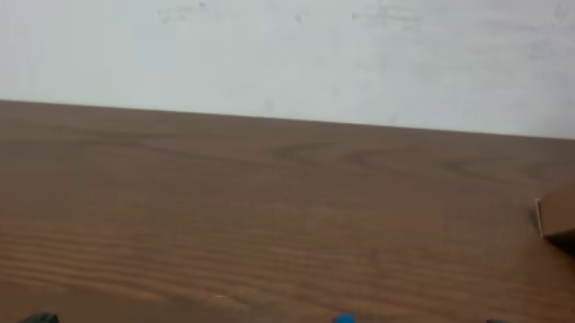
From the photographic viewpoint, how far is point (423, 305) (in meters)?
0.334

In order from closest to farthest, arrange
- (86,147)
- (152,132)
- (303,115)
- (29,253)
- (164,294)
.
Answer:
(164,294) < (29,253) < (86,147) < (152,132) < (303,115)

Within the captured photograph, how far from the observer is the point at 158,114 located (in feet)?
2.058

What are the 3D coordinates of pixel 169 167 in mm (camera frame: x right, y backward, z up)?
(-134, -496, -7)

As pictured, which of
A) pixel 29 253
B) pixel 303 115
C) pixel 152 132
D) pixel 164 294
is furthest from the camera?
pixel 303 115

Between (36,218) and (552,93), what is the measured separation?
0.617 m

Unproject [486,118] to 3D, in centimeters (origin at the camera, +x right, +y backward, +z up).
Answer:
(26.4, -60.5, 5.7)

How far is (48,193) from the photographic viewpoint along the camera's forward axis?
439 millimetres

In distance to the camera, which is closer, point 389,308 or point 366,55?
point 389,308

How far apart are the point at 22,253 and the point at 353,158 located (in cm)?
36.0

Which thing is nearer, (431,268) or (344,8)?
(431,268)

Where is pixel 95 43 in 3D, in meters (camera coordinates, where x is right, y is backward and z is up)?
(-0.266, -0.607, 0.163)

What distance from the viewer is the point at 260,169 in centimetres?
50.3

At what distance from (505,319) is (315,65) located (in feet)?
1.249

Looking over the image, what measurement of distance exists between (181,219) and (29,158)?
8.82 inches

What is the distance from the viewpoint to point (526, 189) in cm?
49.2

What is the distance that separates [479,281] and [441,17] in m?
0.333

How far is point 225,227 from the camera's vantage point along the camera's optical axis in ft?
1.328

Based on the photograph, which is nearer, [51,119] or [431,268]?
[431,268]

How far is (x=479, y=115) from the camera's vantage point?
605 mm

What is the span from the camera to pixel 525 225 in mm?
435

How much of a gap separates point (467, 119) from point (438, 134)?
4.3 cm

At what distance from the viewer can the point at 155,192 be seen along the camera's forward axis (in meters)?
0.452
